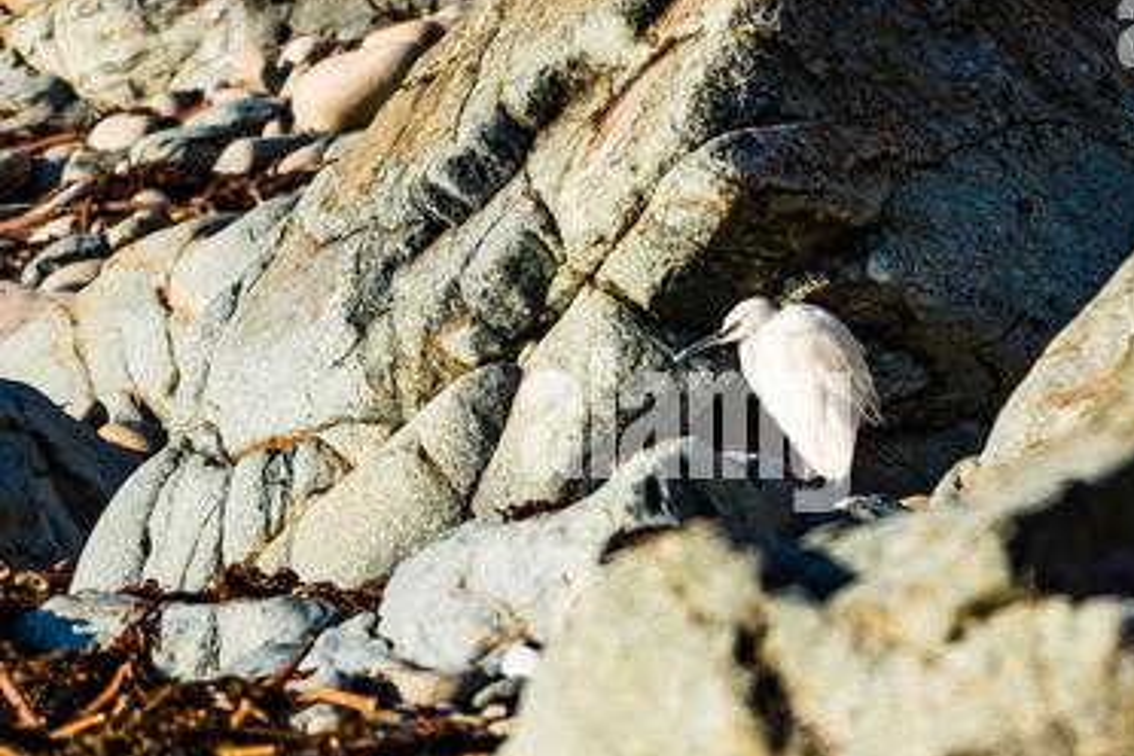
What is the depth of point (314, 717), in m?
6.61
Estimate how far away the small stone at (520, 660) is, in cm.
700.2
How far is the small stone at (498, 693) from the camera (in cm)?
675.4
